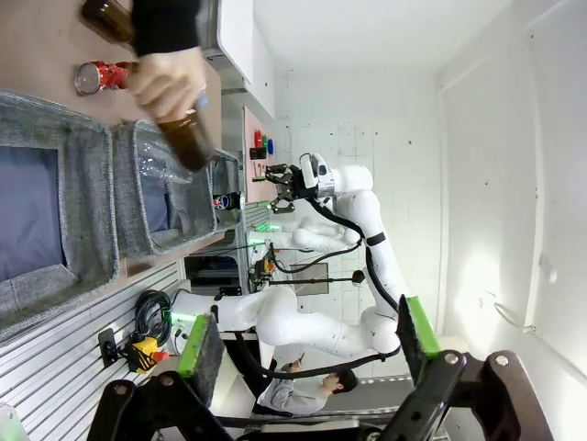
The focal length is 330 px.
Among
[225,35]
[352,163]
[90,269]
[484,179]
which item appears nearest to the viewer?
[90,269]

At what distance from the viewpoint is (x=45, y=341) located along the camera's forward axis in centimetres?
45.6

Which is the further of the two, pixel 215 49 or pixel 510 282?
pixel 510 282

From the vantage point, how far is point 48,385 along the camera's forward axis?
43.7 cm

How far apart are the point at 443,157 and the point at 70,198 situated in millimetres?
3348

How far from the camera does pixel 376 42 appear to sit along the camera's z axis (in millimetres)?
2468

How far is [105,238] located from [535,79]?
7.907 feet

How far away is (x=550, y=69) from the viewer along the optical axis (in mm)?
1445

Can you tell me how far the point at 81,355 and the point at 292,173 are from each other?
700mm

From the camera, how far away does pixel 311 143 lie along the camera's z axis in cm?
320.3

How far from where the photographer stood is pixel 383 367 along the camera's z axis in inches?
138.79

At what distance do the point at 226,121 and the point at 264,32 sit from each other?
0.906 metres

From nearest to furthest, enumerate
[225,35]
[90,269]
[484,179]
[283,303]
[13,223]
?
1. [13,223]
2. [90,269]
3. [283,303]
4. [225,35]
5. [484,179]

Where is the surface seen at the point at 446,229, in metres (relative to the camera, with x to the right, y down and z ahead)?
(1.579, 0.037, 3.201)

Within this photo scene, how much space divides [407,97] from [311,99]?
0.980 meters

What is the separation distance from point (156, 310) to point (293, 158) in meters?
2.566

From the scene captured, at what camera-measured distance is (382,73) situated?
3.041 meters

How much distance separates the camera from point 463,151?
2.734 metres

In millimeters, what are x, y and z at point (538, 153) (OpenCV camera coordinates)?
(1617, -472, 1738)

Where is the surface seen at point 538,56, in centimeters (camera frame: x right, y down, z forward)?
(157.8, -108.7, 151.7)

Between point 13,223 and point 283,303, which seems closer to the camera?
point 13,223

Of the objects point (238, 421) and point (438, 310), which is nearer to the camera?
point (238, 421)

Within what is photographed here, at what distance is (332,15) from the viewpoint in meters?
2.104
